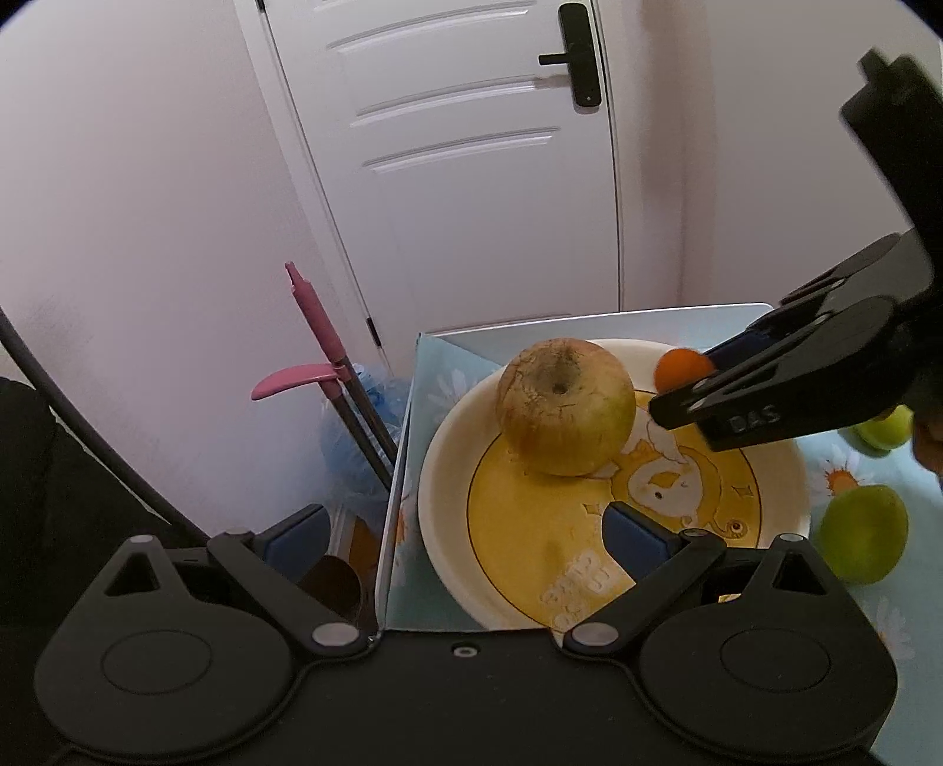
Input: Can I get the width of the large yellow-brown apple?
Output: 0.070 m
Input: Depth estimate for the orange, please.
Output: 0.194 m
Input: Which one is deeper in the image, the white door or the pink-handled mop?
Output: The white door
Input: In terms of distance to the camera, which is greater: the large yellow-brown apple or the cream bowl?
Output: The cream bowl
